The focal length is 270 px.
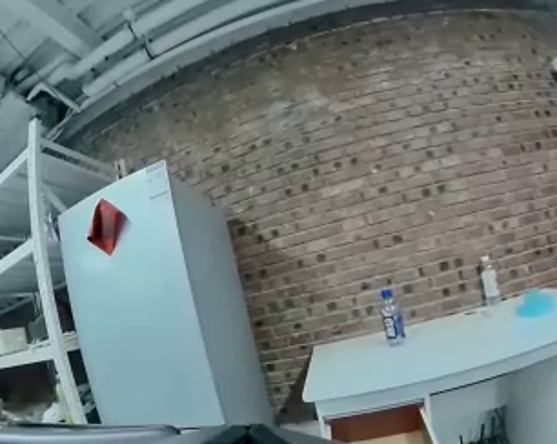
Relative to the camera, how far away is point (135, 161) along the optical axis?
1618 mm

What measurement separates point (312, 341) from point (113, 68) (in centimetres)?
187.6

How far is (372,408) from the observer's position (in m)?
0.64

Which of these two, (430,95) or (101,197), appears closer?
(101,197)

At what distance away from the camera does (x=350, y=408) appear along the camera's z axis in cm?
65.1

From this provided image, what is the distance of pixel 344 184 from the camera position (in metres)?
1.35

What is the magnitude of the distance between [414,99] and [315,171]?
65.2 cm

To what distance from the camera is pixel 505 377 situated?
0.92 meters

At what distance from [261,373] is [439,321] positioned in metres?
0.85

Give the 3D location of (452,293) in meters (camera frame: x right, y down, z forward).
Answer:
(0.810, 0.293, 1.155)

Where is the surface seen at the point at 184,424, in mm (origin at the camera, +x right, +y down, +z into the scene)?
(-281, 601, 653)

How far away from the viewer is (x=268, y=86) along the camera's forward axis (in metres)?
1.54

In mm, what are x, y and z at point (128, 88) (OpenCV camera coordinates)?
(-995, -971, 1761)

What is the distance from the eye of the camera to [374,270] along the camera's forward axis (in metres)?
1.24

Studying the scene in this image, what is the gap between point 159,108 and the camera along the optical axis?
1.66 metres

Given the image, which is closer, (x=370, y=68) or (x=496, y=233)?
(x=496, y=233)

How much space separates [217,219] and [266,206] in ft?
0.96

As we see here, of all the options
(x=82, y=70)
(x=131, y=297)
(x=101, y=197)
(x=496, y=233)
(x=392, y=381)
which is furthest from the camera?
(x=82, y=70)

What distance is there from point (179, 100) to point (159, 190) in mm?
1066

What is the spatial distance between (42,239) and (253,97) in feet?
4.09

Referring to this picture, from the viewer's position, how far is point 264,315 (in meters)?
1.28

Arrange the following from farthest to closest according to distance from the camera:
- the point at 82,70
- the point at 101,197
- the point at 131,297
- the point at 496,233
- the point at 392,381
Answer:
the point at 82,70
the point at 496,233
the point at 101,197
the point at 131,297
the point at 392,381

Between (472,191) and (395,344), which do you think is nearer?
(395,344)
